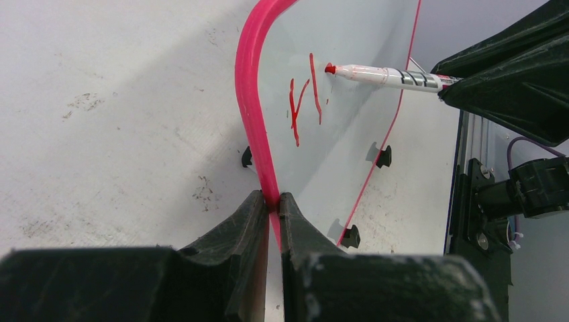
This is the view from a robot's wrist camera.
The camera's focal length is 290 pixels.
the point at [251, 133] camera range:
0.106 m
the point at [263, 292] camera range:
0.104 m
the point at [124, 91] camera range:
0.296 m
